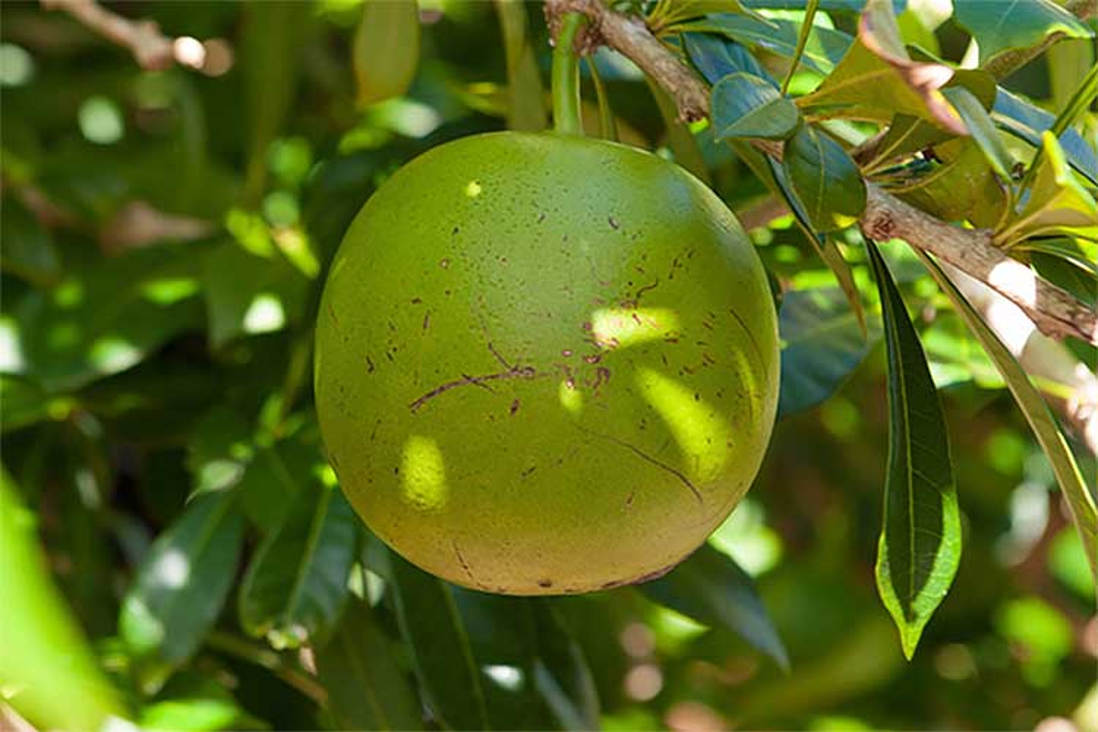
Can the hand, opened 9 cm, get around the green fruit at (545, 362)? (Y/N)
N
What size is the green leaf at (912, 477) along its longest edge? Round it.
15 cm
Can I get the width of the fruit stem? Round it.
1 cm
